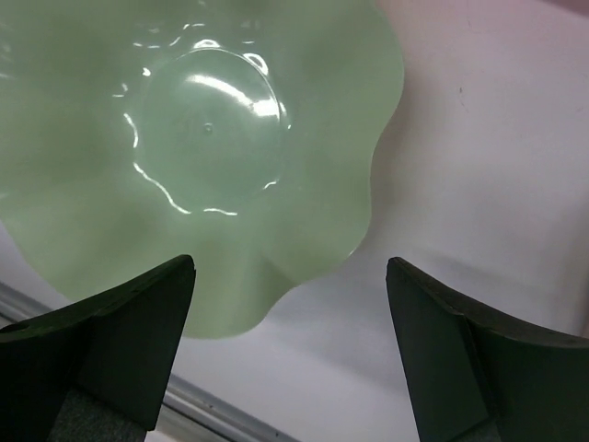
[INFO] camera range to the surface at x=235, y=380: 0.254 m
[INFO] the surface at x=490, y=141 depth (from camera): 0.198 m
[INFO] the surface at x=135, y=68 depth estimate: 0.232 m
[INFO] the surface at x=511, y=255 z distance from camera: 0.204 m
